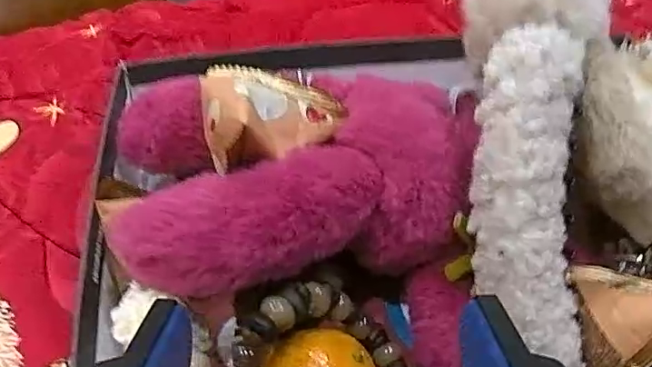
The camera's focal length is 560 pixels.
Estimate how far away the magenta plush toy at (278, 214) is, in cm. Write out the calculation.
True span ≈ 10.3 cm
Endpoints: (142, 198), (457, 237)
Span in pixels = √((457 − 142)² + (237 − 198)²) = 317 px
Depth = focal length × true span / span in pixels = 560 × 10.3 / 317 = 18.2 cm
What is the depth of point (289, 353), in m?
0.161
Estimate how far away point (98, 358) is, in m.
0.175
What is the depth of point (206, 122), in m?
0.199
